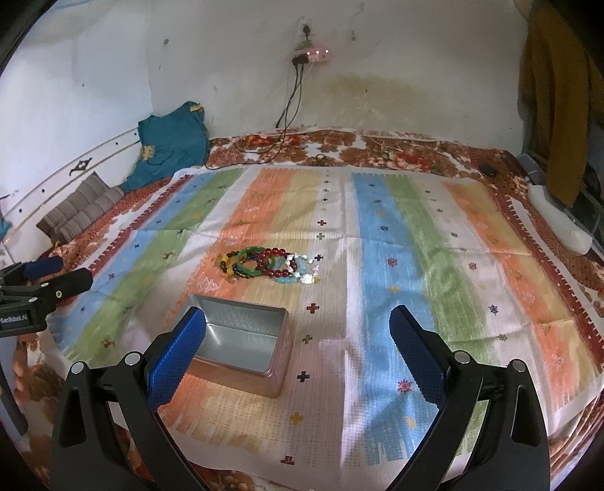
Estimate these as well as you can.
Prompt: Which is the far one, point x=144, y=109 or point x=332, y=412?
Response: It would be point x=144, y=109.

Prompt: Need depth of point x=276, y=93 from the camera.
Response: Looks like 36.5 in.

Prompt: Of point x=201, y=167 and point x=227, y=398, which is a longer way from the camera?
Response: Farther: point x=201, y=167

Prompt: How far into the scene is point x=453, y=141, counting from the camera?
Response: That's 34.3 in.

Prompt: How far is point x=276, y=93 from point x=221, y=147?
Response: About 14.6 in, straight-line.

